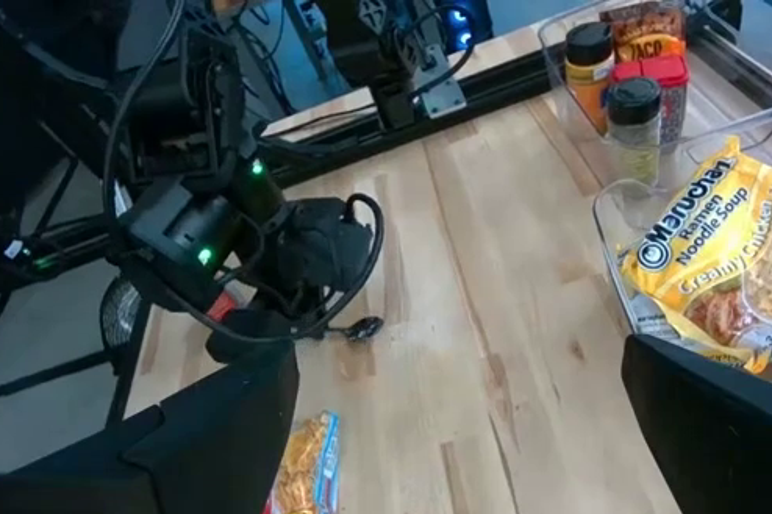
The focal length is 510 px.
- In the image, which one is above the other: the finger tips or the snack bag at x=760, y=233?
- The snack bag at x=760, y=233 appears above the finger tips in the image.
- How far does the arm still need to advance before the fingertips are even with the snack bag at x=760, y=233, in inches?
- I'd say 8.7 in.
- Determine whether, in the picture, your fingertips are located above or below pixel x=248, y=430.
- In the picture, the fingertips are above pixel x=248, y=430.
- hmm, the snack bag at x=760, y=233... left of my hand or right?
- I'm going with right.
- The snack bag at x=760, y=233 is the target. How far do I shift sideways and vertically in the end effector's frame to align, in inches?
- It's 8.1 in right and 1.3 in down.
